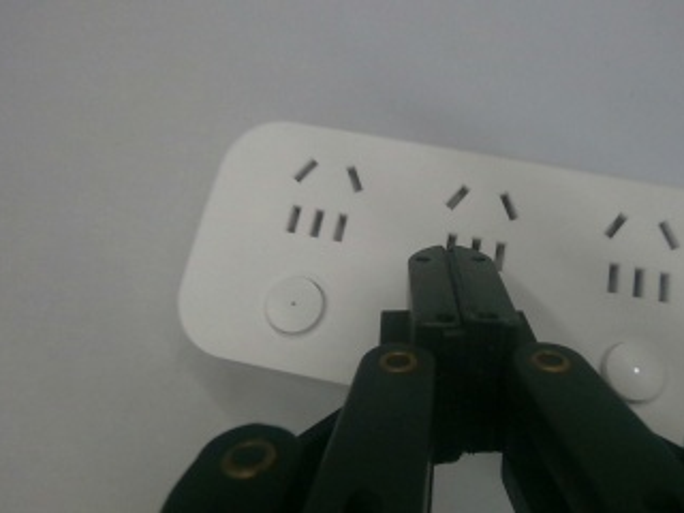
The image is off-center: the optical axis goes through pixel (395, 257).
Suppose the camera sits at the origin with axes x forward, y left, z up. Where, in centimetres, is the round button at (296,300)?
(11.5, 2.5, -1.1)

